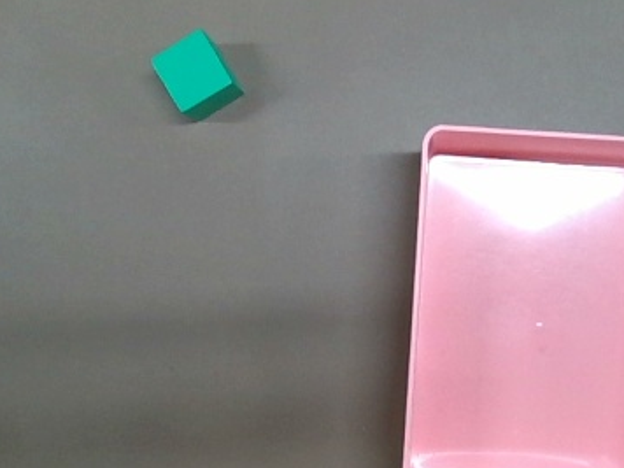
[request] The green cube near (191, 70) less wide than 10 centimetres? True or false?
[reply] true
[request] The green cube near (191, 70) and the pink bin near (577, 251): distance?
[reply] My estimate is 36.0 centimetres.
[request] Tell me the distance from the viewpoint to the pink bin.
[reply] The camera is 60.7 centimetres from the pink bin.
